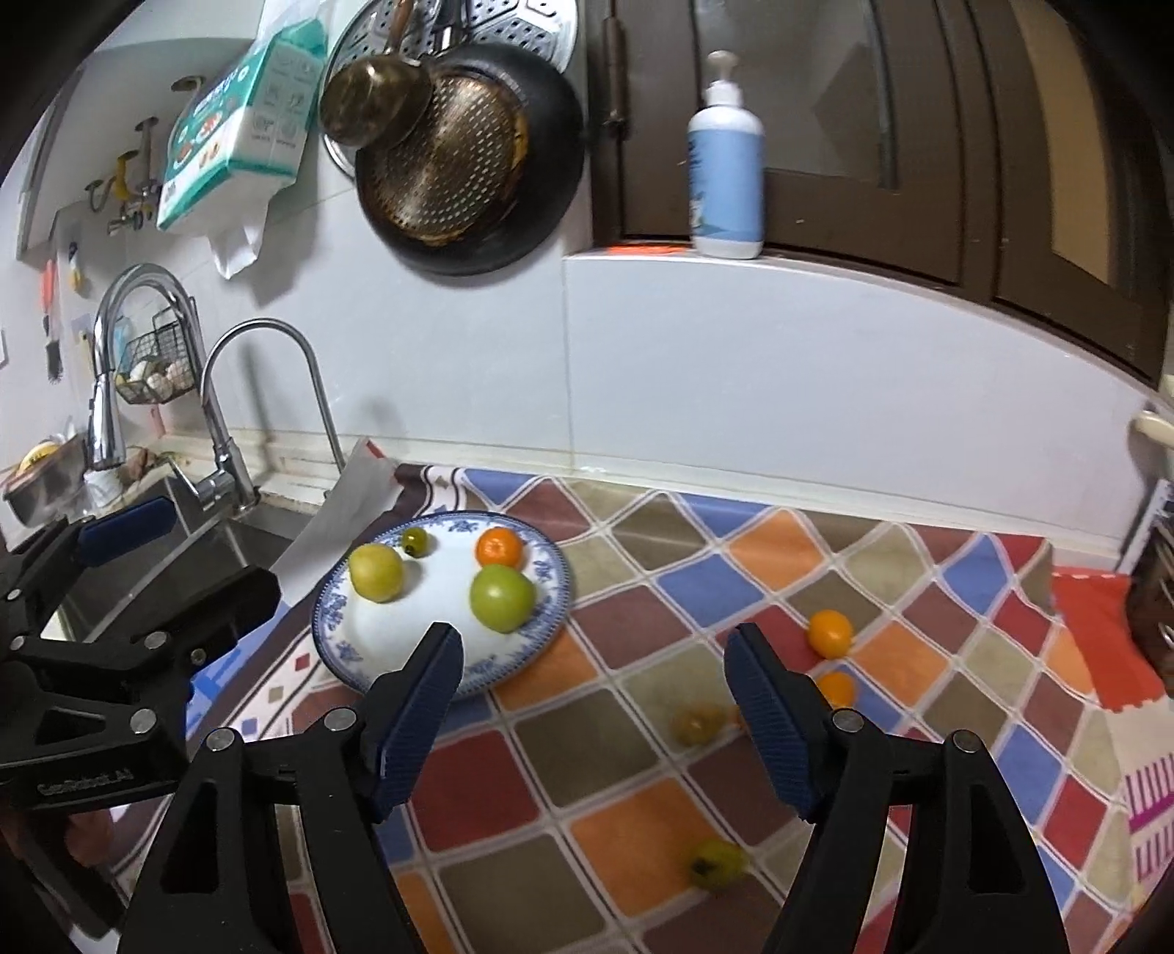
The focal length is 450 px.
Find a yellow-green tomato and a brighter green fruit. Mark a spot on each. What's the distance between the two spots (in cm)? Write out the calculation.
Yellow-green tomato: pixel (499, 594), depth ~ 30.3 cm
Brighter green fruit: pixel (376, 568), depth ~ 32.7 cm
Difference in the image plane ~ 10.7 cm
Depth difference = 32.7 - 30.3 = 2.4 cm
Straight-line distance = sqrt(difference in the image plane**2 + depth difference**2) = sqrt(10.7**2 + 2.4**2) = 11.0 cm
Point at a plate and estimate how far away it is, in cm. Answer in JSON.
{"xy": [365, 641], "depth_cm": 30.7}
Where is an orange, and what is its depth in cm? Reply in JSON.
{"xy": [829, 630], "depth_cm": 27.9}
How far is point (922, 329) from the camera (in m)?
0.274
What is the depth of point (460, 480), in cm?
44.5
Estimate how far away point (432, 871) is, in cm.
17.0
